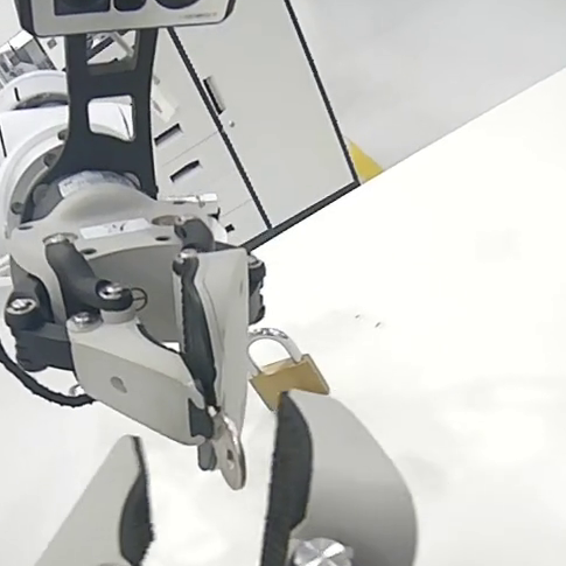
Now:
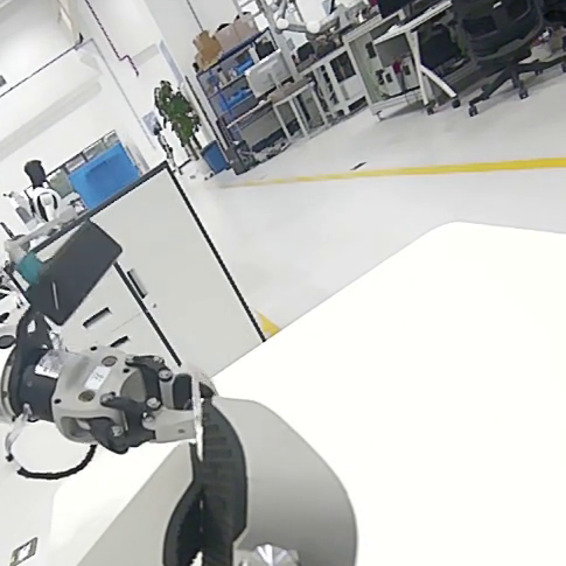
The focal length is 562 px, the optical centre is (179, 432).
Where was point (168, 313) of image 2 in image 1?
[247, 135]
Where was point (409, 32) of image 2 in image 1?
out of view
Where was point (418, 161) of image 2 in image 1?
out of view
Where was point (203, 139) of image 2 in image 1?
out of view
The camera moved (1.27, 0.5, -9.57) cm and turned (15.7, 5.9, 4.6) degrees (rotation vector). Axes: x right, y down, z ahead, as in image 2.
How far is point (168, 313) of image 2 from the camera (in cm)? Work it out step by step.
Match in image 1: (247, 135)
Lens distortion: small
Without the rotation = (247, 135) rotated by (-15.7, -5.9, -4.6) degrees = (169, 310)
Disparity in y = 310 - 313 = -3 px, too small to triangulate
Estimated depth ≈ 229.4 cm
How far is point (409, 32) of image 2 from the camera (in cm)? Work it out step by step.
Match in image 1: out of view, so can't triangulate
Estimated depth ≈ 391.5 cm
